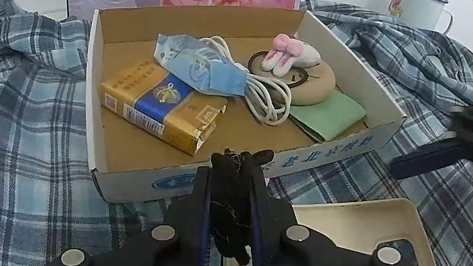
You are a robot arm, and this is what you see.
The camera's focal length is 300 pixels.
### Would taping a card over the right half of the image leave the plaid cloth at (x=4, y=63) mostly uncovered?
Yes

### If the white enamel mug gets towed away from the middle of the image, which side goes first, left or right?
Right

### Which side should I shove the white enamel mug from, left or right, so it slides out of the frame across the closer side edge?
Left

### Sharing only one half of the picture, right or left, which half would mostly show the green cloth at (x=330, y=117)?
Right

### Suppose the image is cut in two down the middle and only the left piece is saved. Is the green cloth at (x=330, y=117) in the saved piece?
No

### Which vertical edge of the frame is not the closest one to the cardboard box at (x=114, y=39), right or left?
Right

